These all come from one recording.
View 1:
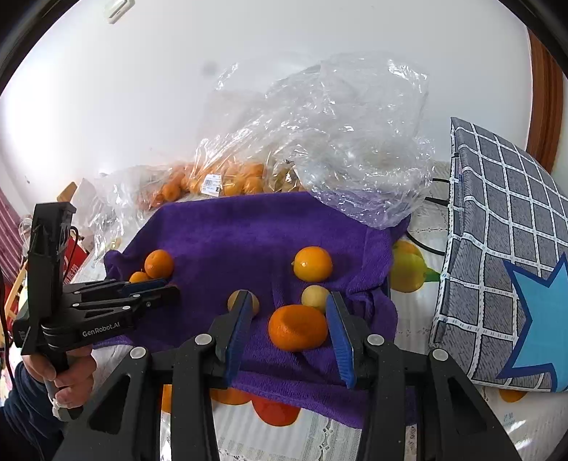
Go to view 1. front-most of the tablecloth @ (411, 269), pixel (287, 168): the tablecloth @ (411, 269)
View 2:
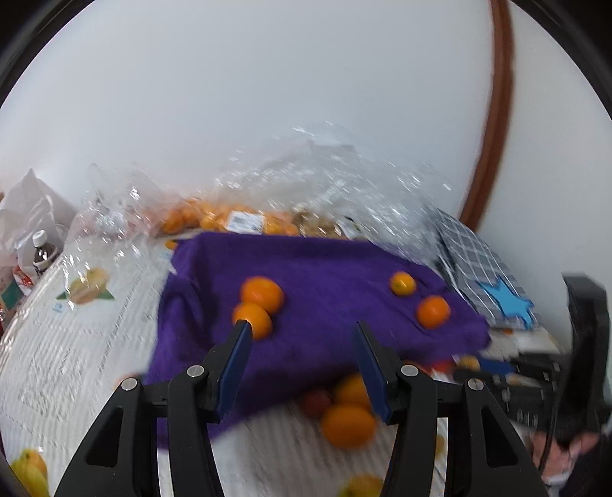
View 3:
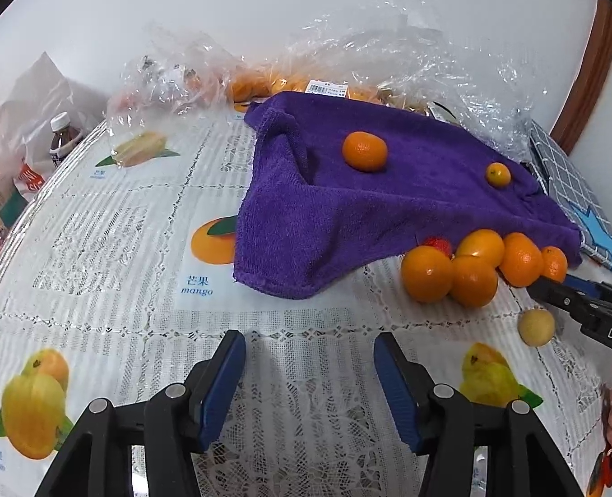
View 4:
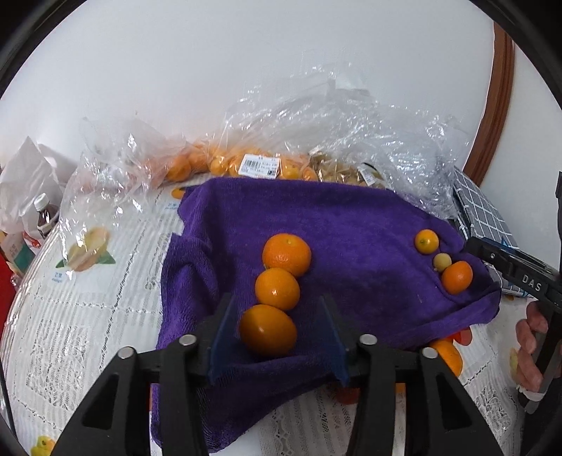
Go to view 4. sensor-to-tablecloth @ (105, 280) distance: 15 centimeters
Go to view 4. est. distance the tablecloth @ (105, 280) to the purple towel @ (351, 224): 28 centimeters
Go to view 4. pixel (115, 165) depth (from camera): 21 centimeters
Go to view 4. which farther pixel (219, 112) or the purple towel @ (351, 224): pixel (219, 112)
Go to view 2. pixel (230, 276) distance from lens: 27 centimeters
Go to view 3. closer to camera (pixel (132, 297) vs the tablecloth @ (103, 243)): pixel (132, 297)
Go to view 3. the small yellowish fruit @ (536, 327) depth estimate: 13 centimeters
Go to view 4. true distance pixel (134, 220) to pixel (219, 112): 24 centimeters
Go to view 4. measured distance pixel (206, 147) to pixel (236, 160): 6 centimeters
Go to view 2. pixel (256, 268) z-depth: 30 centimeters
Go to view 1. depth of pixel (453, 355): 10 centimeters
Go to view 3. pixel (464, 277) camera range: 14 centimeters
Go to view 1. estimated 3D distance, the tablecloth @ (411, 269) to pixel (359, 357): 16 centimeters
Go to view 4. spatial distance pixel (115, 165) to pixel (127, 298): 18 centimeters
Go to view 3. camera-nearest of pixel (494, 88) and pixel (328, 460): pixel (328, 460)
